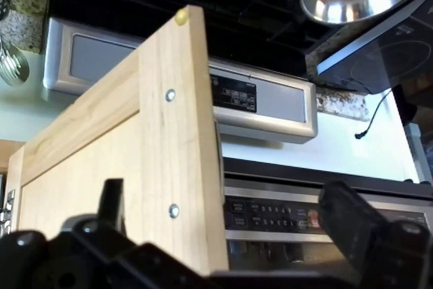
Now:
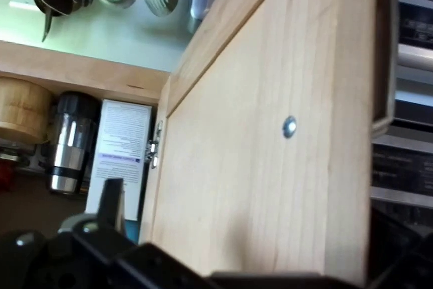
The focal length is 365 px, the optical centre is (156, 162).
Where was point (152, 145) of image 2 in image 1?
[1, 214]
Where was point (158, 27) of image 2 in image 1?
[13, 95]
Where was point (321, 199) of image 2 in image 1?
moved
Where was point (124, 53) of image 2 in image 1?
out of view
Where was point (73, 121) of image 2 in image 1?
out of view
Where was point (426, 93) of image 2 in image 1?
[248, 145]
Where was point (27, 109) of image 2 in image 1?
out of view
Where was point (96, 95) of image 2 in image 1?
out of view
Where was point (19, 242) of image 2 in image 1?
on the gripper
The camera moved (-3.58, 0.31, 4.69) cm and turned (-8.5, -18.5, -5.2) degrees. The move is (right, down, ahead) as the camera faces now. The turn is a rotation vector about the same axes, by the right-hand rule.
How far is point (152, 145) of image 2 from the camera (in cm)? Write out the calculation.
In image 1: (1, 214)
Lens distortion: small
Without the rotation = (1, 214) rotated by (8.5, 18.5, 5.2) degrees = (127, 149)
Disparity in x = 127 - 152 = -25 px
Pixels from centre = 127 - 156 = -29 px
Depth = (focal length · move right - pixels from centre · move ahead) / disparity = (365 · (-3.58) - (-29) · 4.69) / (-25) = (-1306.7 - (-136.01)) / (-25) = -1170.69 / (-25) = 46.8 cm
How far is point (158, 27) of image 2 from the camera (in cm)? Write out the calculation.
In image 1: (13, 95)
Lens distortion: small
Without the rotation = (13, 95) rotated by (8.5, 18.5, 5.2) degrees = (143, 36)
Disparity in x = 143 - 158 = -15 px
Pixels from centre = 143 - 156 = -13 px
Depth = (focal length · move right - pixels from centre · move ahead) / disparity = (365 · (-3.58) - (-13) · 4.69) / (-15) = (-1306.7 - (-60.97)) / (-15) = -1245.73 / (-15) = 83.0 cm
